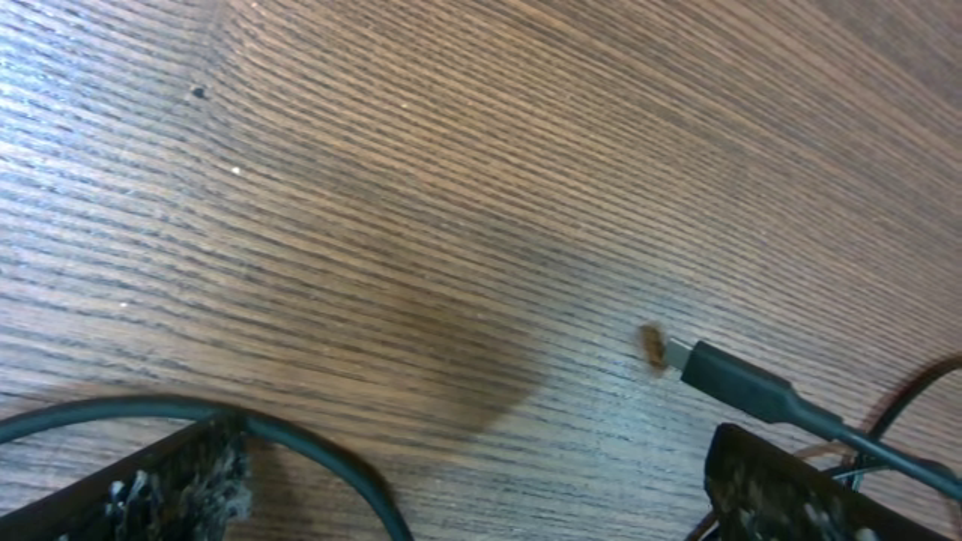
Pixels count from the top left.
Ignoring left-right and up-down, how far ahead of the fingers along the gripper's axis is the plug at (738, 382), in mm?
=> 23 millimetres.
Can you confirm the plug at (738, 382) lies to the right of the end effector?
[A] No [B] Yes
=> B
